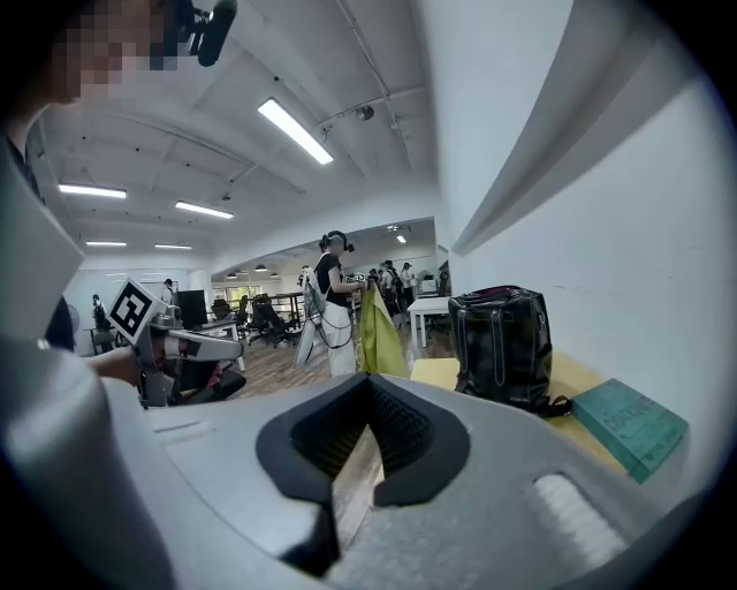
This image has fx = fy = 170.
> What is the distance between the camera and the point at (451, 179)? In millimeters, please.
~1498 millimeters
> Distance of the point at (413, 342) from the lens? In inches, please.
~75.0 inches
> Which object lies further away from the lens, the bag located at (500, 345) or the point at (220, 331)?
the point at (220, 331)
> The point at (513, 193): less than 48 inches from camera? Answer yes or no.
yes
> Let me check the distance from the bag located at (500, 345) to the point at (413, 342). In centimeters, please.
~167.8 centimeters
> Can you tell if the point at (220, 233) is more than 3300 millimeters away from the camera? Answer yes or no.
yes
